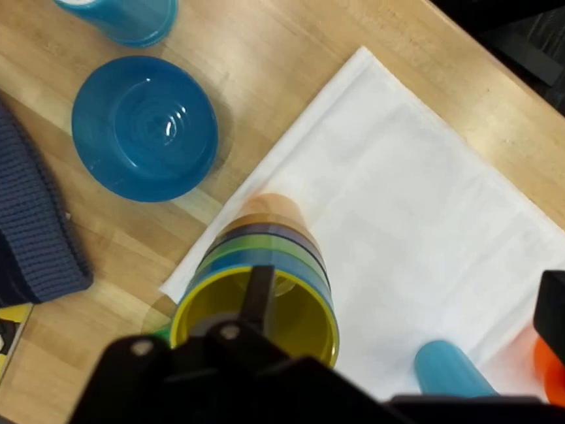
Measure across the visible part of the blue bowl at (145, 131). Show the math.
Actual size ~ 12.4 cm
Opposite edges: (145, 56), (145, 201)
Size in pixels = 201 - 56 = 145 px
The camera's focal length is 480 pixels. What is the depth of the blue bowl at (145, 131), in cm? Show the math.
Distance = focal length * actual size / size in pixels = 480 * 12.4 / 145 = 41.0 cm
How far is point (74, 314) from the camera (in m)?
0.50
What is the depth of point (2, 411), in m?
0.53
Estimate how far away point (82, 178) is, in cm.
46.3
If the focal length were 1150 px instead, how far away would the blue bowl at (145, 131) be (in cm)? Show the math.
Distance = focal length * actual size / size in pixels = 1150 * 12.4 / 145 = 98.3 cm
